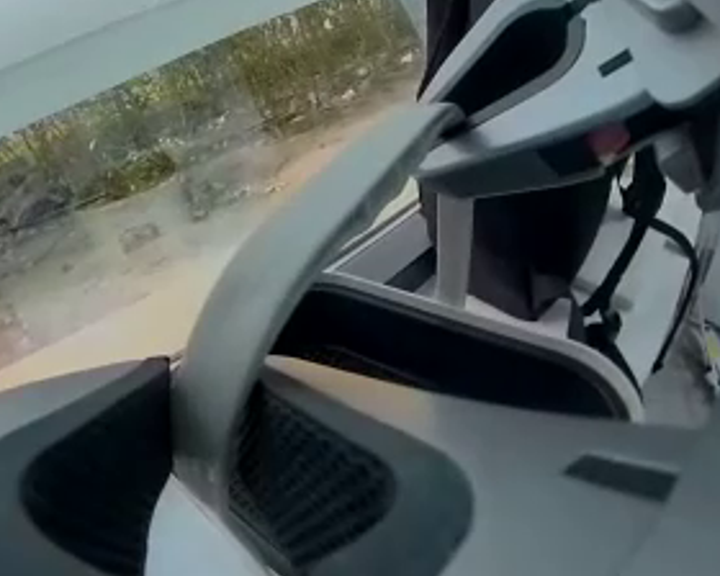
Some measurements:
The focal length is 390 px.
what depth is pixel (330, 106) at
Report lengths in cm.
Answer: 43.1 cm
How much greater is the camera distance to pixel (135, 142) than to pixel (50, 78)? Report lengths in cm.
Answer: 9.1 cm
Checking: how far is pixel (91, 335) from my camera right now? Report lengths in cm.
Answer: 34.5 cm
